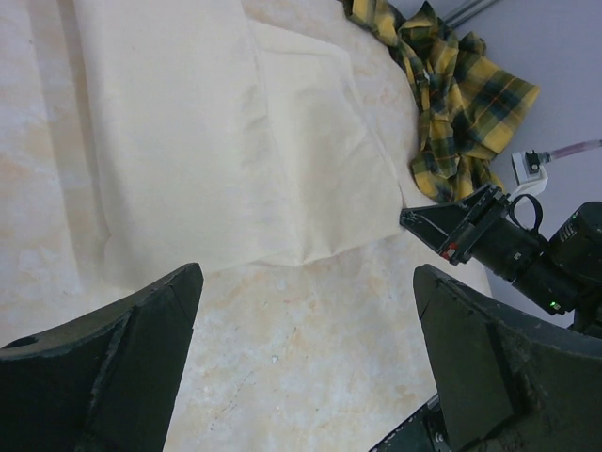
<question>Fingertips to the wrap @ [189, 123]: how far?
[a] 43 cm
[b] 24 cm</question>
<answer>[b]</answer>
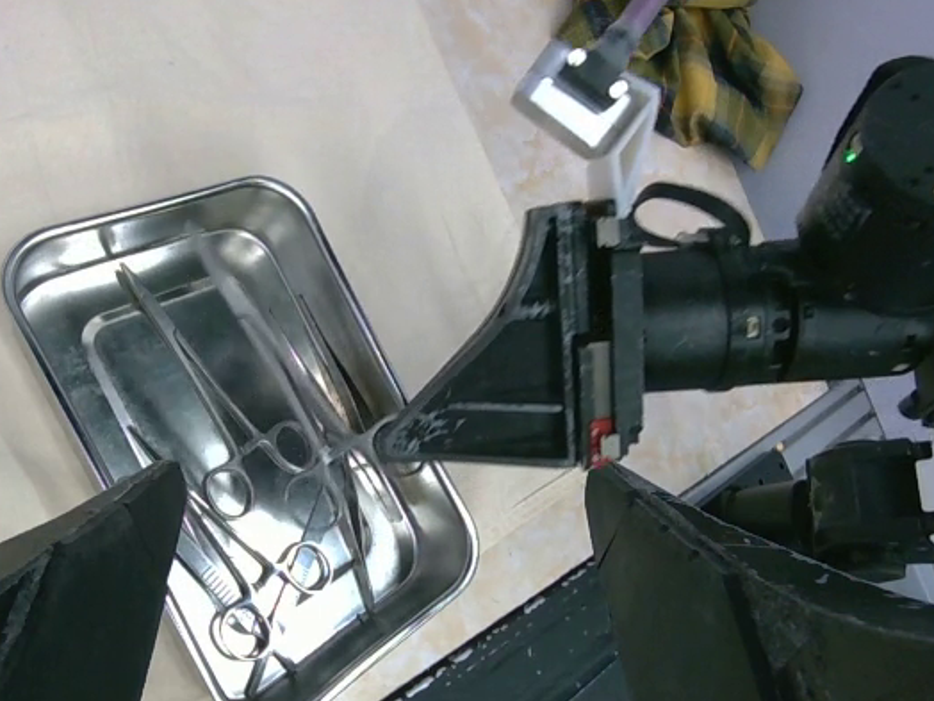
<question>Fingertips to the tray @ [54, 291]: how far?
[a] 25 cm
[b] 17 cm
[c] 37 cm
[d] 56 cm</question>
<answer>[a]</answer>
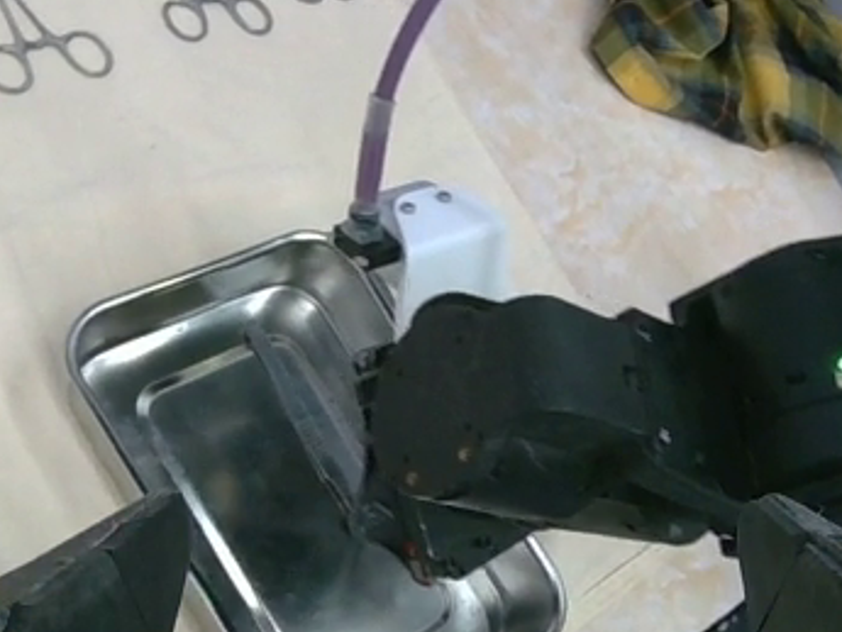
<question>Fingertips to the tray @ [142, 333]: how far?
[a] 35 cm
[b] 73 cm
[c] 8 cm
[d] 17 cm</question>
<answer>[a]</answer>
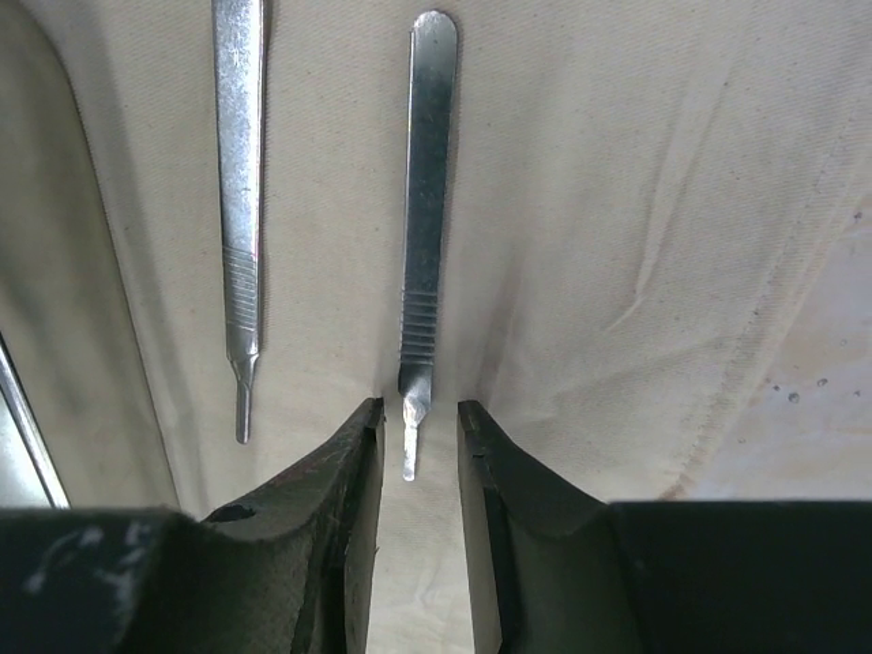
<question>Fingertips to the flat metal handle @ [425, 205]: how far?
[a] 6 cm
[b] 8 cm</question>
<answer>[a]</answer>
